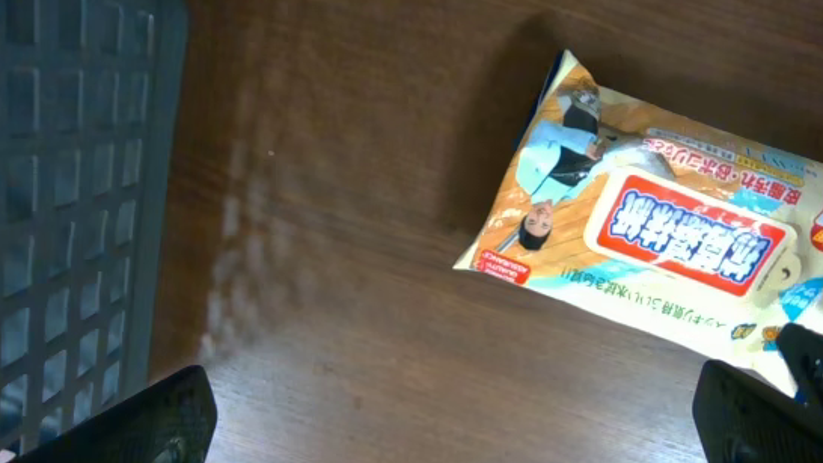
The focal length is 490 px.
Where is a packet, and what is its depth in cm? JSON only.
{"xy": [700, 234], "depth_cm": 25.0}
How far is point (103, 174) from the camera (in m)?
0.248
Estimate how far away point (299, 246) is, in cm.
32.4
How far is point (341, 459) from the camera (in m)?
0.358
